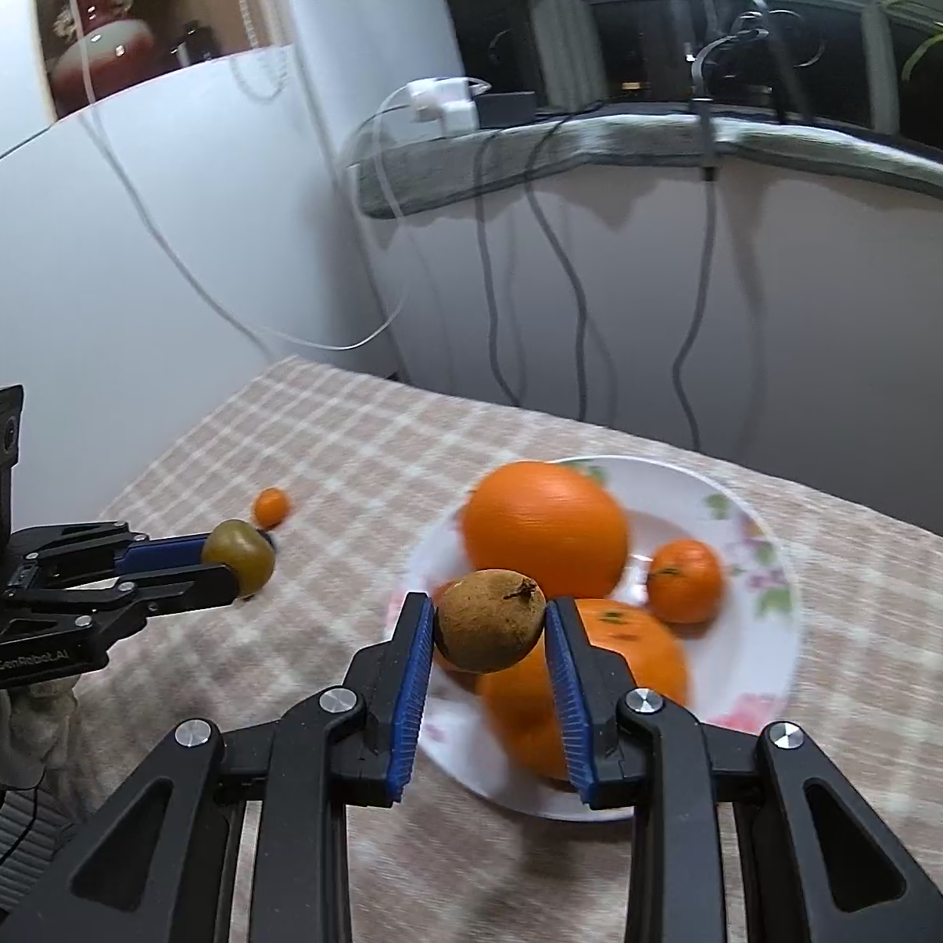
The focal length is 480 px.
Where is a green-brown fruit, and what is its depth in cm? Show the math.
Location: (491, 613)
Opposite edges: (484, 672), (494, 569)
Size in pixels = √((494 - 484)² + (672 - 569)²) = 103 px
Physical size ≈ 2.7 cm
Depth = focal length · physical size / size in pixels = 480 · 2.7 / 103 = 12.6 cm
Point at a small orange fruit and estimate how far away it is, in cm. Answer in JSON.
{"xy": [686, 578], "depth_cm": 18.6}
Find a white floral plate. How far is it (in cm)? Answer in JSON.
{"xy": [744, 658], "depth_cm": 16.8}
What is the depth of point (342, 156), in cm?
49.4
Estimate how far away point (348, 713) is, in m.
0.074
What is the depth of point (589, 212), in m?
0.383
